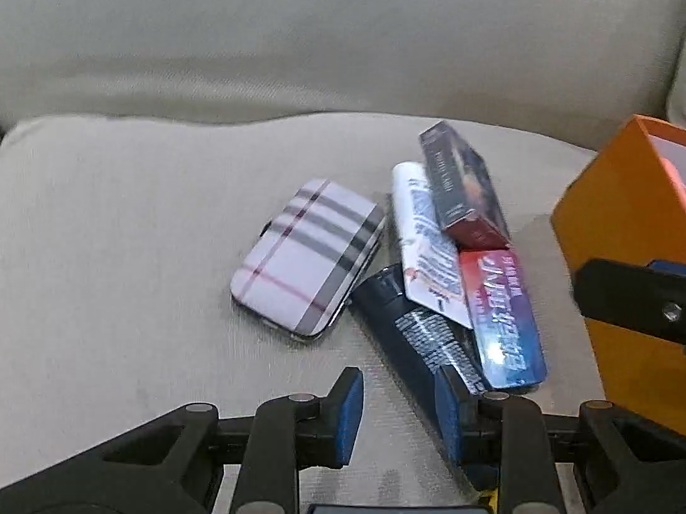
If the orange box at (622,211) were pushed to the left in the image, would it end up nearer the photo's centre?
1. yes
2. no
1.

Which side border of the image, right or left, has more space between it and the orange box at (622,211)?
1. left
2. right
1.

